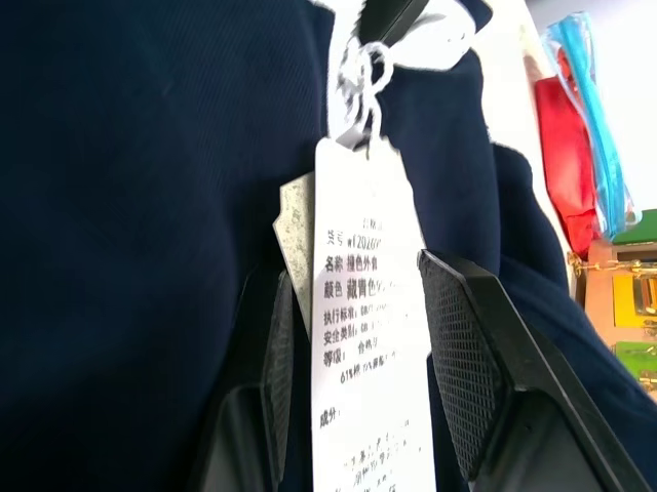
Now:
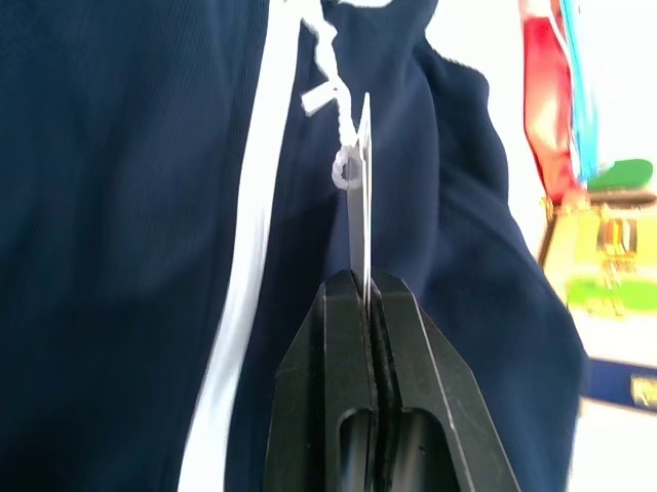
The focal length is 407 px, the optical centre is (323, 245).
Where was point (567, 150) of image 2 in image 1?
[592, 208]
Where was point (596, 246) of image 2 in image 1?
[635, 308]
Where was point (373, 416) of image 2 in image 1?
on the gripper
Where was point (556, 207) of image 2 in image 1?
[584, 263]
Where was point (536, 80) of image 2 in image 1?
[554, 141]
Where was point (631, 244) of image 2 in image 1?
out of view
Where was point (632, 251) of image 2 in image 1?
out of view
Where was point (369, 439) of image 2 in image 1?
on the gripper
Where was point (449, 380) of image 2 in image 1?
on the gripper
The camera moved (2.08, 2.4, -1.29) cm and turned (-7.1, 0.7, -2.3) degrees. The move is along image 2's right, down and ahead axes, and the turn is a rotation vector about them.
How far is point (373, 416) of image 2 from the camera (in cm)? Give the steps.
In image 1: it moves with the camera, so can't triangulate
Estimated depth ≈ 5.7 cm
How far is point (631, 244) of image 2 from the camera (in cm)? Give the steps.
In image 1: out of view, so can't triangulate
Estimated depth ≈ 43.7 cm
